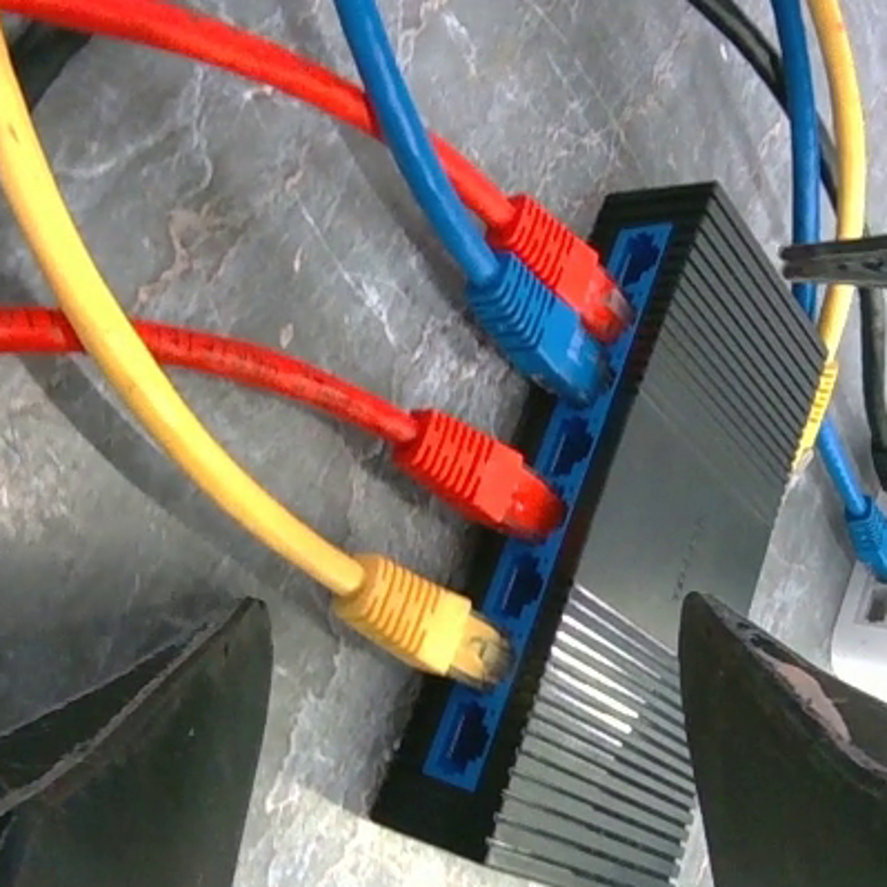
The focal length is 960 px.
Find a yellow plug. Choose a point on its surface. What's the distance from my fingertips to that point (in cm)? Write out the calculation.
Where the fingertips would meet: at (467, 617), depth ≈ 14.9 cm
Yellow plug: at (414, 616), depth ≈ 15.6 cm
Ahead = object depth - fingertip depth = 15.6 - 14.9 = 0.7 cm
Right of the fingertips ≈ -0.9 cm
Down from the fingertips ≈ 0.1 cm
Total distance = √(ahead² + right² + down²) = √(0.7² + (-0.9)² + 0.1²) = 1.1 cm
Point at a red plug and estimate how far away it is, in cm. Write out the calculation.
Pixel: (481, 476)
Edges: (460, 511), (499, 443)
Size in the image = √((499 - 460)² + (511 - 443)²) = 78 px
Real size ≈ 1.4 cm
Distance from the camera = focal length × real size / size in the image = 960 × 1.4 / 78 = 17.2 cm
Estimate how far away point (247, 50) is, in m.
0.129
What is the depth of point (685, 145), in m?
0.234
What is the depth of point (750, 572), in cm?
21.8
